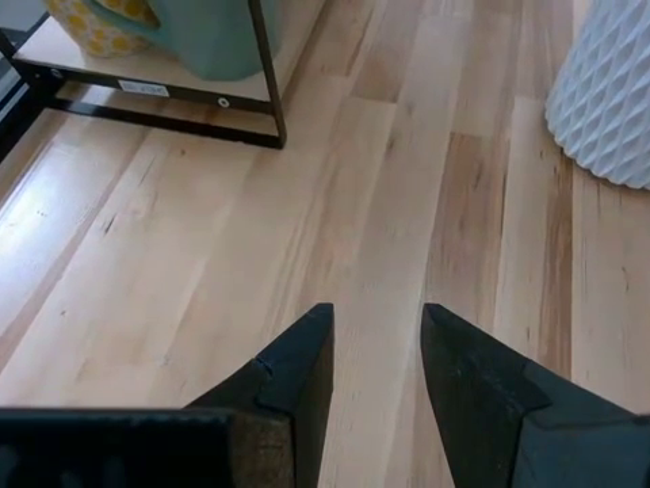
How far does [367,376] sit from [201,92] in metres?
0.212

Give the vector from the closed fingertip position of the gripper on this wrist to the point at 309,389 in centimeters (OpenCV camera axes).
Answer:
(-1.7, 0.2, -4.2)

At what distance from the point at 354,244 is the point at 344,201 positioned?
0.035 metres

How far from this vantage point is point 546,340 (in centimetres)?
24.2

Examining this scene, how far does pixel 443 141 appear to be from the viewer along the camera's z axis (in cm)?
31.9

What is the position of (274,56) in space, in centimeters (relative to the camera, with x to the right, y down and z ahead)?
(-3.5, -12.9, 30.5)

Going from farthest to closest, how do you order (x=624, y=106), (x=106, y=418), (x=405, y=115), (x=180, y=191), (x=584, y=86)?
1. (x=405, y=115)
2. (x=180, y=191)
3. (x=584, y=86)
4. (x=624, y=106)
5. (x=106, y=418)

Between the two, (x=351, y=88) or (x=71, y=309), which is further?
(x=351, y=88)

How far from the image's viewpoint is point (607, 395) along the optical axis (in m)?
0.226

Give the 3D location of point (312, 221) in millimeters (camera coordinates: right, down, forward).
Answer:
(-8, -15, 292)

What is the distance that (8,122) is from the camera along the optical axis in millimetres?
337

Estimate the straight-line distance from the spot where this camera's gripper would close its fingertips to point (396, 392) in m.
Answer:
0.141

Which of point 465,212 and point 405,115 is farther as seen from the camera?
point 405,115

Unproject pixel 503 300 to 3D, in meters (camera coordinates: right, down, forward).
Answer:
(0.106, 0.033, 0.256)

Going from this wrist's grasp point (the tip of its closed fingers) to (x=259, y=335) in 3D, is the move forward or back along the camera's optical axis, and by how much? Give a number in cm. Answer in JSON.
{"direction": "forward", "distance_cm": 14.7}

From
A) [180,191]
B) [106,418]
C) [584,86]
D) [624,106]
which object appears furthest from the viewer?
[180,191]

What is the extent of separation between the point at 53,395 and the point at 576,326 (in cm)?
29.7

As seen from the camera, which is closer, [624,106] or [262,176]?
[624,106]

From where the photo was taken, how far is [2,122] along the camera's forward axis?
1.094ft

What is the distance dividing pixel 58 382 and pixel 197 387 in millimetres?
79

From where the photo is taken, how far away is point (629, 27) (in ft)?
0.724

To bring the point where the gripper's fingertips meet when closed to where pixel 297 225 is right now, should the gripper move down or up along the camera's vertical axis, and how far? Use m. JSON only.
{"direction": "up", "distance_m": 0.032}

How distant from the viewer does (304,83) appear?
1.174 ft

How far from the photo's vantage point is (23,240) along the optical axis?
0.298 metres

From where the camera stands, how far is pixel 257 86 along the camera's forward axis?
0.291m

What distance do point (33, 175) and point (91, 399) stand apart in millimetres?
179

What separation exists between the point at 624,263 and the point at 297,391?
0.903 feet
